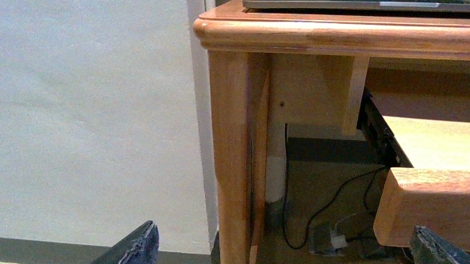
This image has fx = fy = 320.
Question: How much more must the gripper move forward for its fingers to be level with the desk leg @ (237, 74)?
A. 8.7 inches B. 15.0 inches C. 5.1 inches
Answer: A. 8.7 inches

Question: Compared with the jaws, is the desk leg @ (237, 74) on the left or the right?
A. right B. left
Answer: B. left

